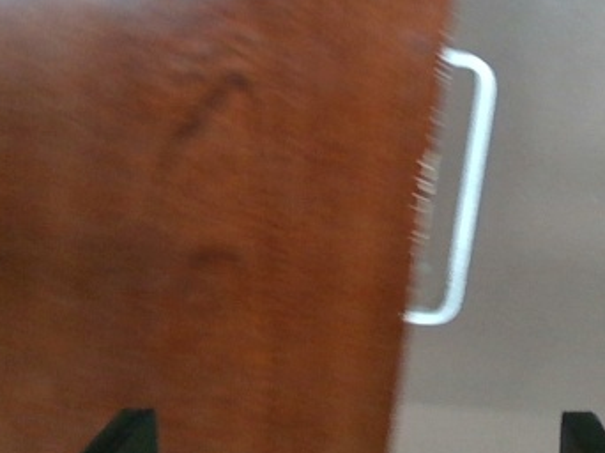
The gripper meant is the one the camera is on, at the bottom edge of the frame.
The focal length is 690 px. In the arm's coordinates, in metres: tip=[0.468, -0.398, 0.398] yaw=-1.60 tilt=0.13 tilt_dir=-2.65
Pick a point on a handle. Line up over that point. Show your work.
Handle: pixel (453, 296)
Going straight down, the gripper lands at: (356, 236)
Error right in the picture ≈ 0.080 m
Error up in the picture ≈ -0.116 m
Picture right, in the arm's axes = (cos(yaw), sin(yaw)) = (cos(-1.60), sin(-1.60)) = (-0.029, -1.000)
Picture up, in the arm's axes = (-sin(yaw), cos(yaw)) = (1.000, -0.029)
Move = error right × picture right + error up × picture up = 0.080 × (-0.029, -1.000) + (-0.116) × (1.000, -0.029) = (-0.118, -0.077) m
Target = tip + move = (0.468, -0.398) + (-0.118, -0.077) = (0.350, -0.475) m
Length of the move = √((-0.118)² + (-0.077)²) = 0.141 m
Lined up before the move (within 0.02 m)? 0.141 ≥ 0.02, so no
